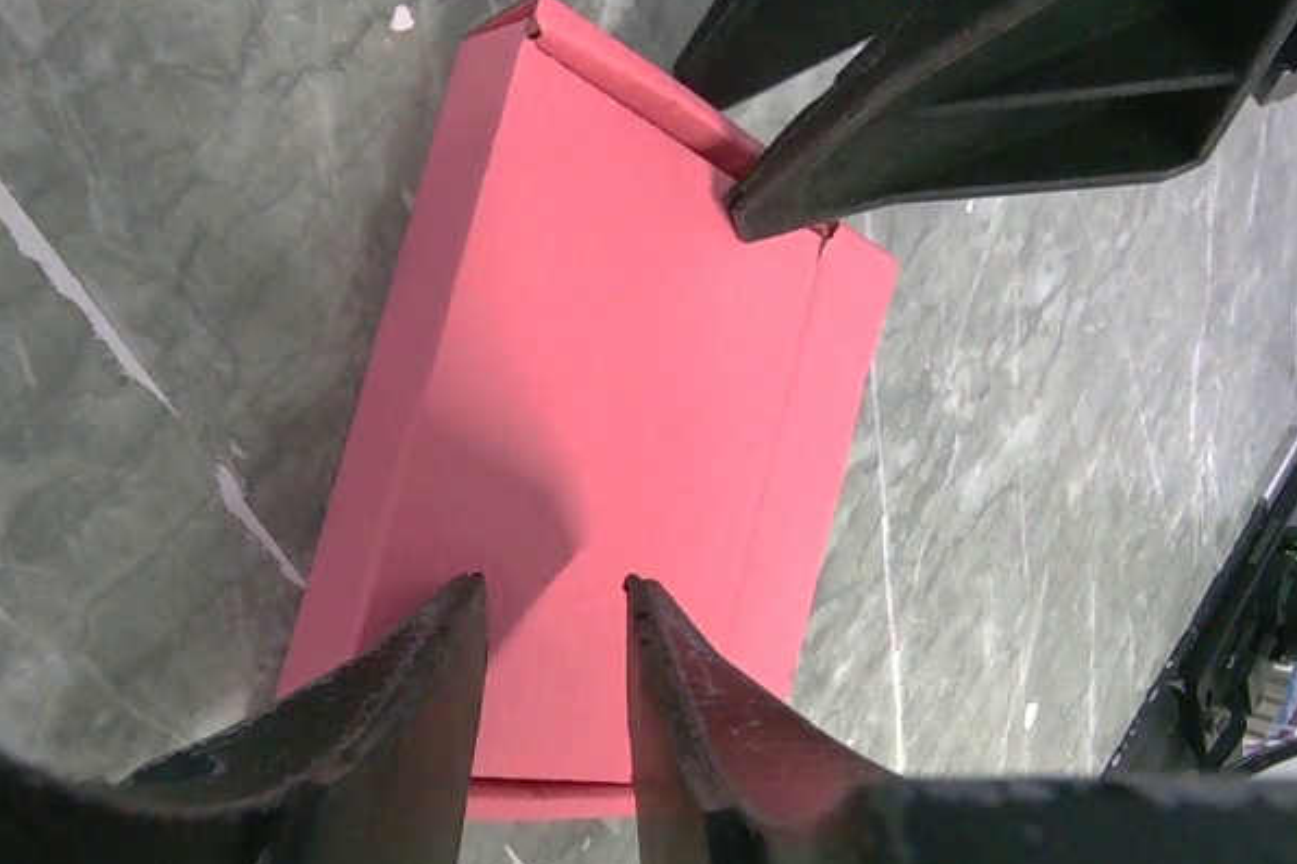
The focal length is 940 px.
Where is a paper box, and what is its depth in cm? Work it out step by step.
Location: (606, 416)
Endpoints: (497, 814), (700, 100)
Span in pixels = sqrt((700 - 497)**2 + (814 - 100)**2) = 742 px
Actual span ~ 12.7 cm
Depth = focal length * actual span / span in pixels = 940 * 12.7 / 742 = 16.1 cm
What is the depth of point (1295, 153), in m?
0.428
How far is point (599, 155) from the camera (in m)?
0.156
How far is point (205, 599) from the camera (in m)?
0.150
